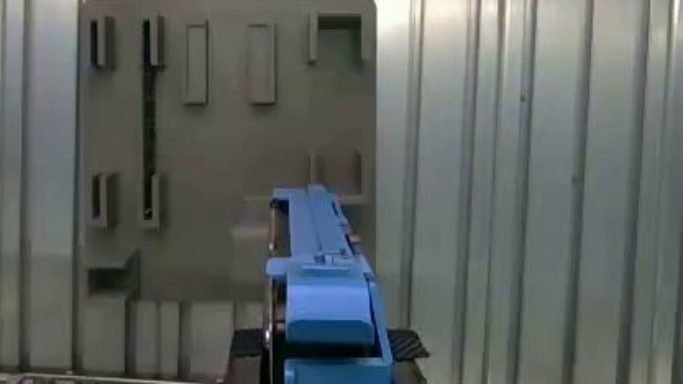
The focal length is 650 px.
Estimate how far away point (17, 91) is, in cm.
47.3
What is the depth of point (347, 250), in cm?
18.2
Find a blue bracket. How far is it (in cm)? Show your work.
Position in the image: (339, 360)
Endpoints: (286, 345), (386, 337)
Apparent size = sqrt((386 - 286)^2 + (345 - 337)^2) = 100 px
Actual size: about 2.0 cm
Depth = focal length * actual size / apparent size = 650 * 2.0 / 100 = 13.0 cm
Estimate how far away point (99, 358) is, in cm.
47.5
